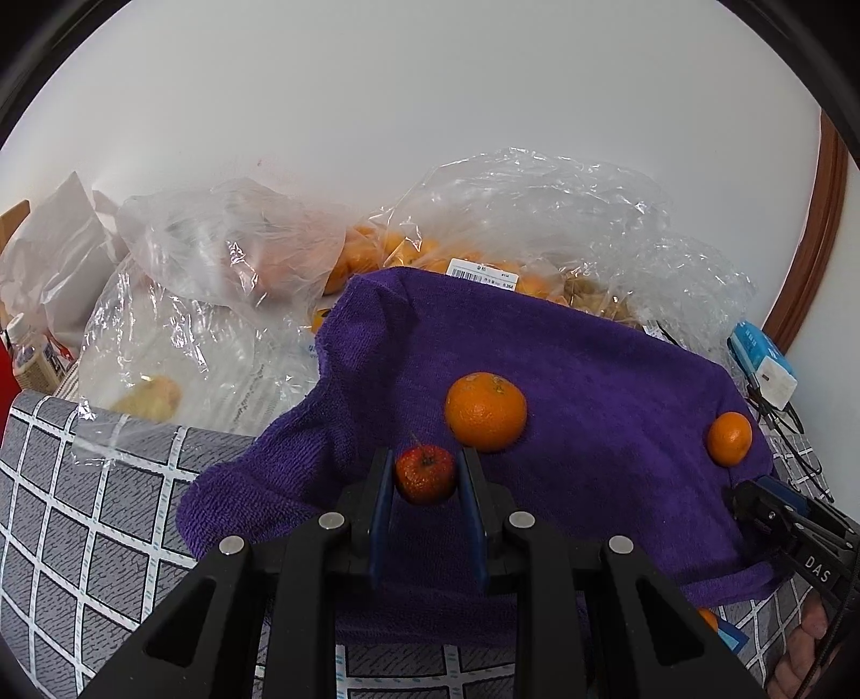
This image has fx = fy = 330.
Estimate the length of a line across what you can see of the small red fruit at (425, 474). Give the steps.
True span ~ 2.1 cm
Edge pixels: (425, 444), (425, 505)
Span in pixels = 505 - 444 = 61 px
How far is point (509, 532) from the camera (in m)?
0.07
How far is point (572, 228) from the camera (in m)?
0.29
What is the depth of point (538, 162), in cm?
22.9
